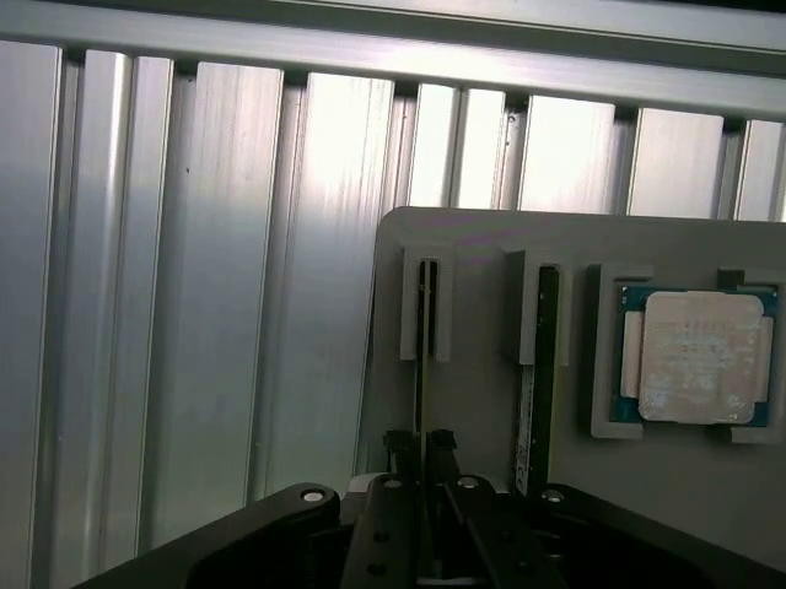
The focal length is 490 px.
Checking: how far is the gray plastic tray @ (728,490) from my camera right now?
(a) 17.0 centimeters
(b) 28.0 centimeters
(a)
